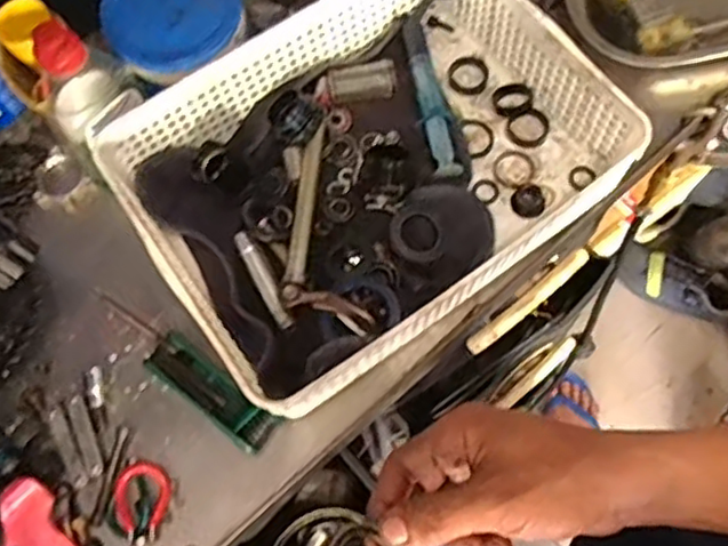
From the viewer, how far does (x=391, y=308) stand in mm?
519

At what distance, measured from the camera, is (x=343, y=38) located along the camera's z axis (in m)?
0.594

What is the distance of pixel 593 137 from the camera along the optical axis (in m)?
0.563

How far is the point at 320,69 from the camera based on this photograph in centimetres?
59.7

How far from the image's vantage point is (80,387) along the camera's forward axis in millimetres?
547

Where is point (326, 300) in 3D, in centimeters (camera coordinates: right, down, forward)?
(-2.6, 2.0, 51.9)

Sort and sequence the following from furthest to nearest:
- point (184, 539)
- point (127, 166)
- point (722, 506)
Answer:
point (127, 166)
point (184, 539)
point (722, 506)

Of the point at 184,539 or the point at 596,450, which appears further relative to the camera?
the point at 184,539

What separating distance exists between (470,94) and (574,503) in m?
0.363

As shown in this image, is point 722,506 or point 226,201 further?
point 226,201

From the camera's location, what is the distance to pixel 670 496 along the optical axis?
35.9cm

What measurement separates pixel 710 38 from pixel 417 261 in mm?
326

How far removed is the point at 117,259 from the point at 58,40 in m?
0.193

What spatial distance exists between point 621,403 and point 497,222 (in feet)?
2.962

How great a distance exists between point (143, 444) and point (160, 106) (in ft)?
0.806

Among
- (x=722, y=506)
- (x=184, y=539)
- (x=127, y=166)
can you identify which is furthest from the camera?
(x=127, y=166)

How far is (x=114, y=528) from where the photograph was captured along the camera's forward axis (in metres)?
0.516

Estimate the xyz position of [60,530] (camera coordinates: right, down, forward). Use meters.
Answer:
(-0.205, 0.174, 0.509)

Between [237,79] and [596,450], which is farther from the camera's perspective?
[237,79]

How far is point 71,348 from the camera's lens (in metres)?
0.572

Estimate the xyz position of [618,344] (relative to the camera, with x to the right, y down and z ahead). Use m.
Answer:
(0.476, 0.133, 1.358)

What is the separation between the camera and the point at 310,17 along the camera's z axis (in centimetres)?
56.9
